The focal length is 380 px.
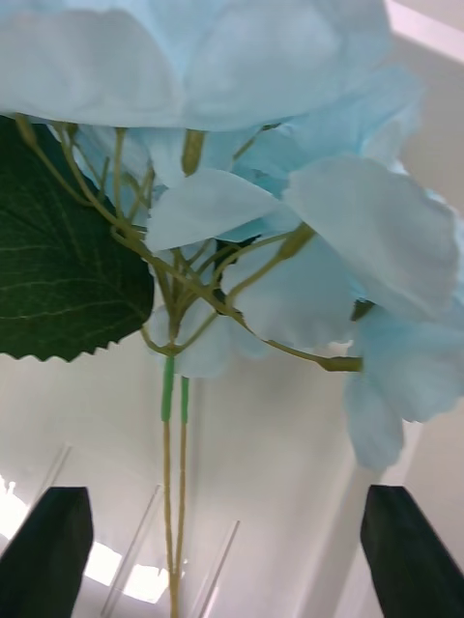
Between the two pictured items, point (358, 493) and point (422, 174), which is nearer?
point (358, 493)

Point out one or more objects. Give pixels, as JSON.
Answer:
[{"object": "blue flowers", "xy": [290, 145]}]

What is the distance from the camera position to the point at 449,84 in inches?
11.38

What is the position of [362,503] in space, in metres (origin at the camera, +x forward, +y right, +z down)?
(0.233, 0.082, 0.121)

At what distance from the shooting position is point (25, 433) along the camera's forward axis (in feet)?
0.726

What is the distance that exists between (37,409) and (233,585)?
0.508 feet

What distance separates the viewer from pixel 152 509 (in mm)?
221

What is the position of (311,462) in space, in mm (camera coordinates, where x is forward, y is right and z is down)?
(234, 51, 95)

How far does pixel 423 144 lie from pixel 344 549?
0.937 ft

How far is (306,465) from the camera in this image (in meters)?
0.233

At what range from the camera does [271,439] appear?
0.765 ft

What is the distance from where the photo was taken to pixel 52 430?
22.3 centimetres

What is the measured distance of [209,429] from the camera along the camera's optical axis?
0.231m

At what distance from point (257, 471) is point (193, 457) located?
4.0 cm

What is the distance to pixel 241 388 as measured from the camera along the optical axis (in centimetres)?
23.6

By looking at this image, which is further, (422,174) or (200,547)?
(422,174)

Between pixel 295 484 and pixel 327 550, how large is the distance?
0.144ft
